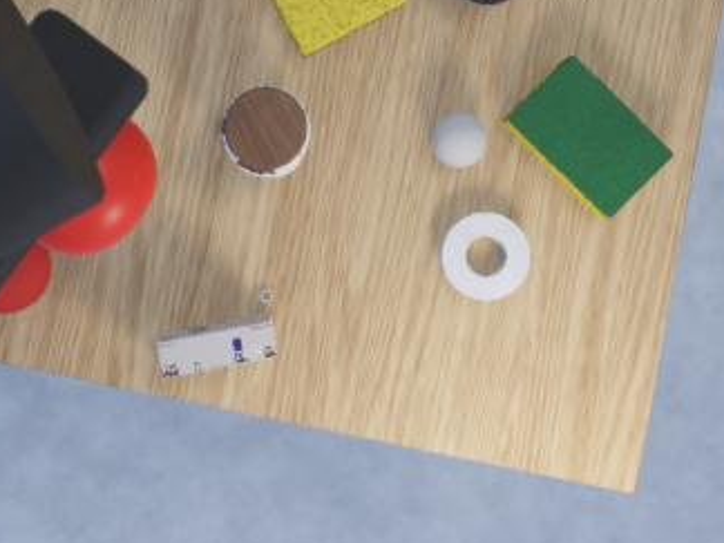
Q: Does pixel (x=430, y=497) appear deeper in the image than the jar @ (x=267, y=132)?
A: Yes
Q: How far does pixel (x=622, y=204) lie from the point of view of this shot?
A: Pixel (x=622, y=204) has a depth from the camera of 2.8 feet.
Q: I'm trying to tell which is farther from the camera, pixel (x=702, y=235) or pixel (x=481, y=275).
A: Between pixel (x=702, y=235) and pixel (x=481, y=275), the greater distance from the camera belongs to pixel (x=702, y=235).
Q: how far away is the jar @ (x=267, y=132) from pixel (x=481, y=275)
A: In the real scene, pixel (x=481, y=275) and the jar @ (x=267, y=132) are separated by 0.7 feet, point to point.
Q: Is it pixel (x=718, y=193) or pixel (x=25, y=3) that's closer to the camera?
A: Between pixel (x=718, y=193) and pixel (x=25, y=3), the lens is nearest to pixel (x=25, y=3).
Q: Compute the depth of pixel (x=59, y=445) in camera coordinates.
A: Looking through the camera, pixel (x=59, y=445) is about 5.5 feet away.
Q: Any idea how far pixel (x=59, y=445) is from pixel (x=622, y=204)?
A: From pixel (x=59, y=445) to pixel (x=622, y=204) it is 3.6 feet.
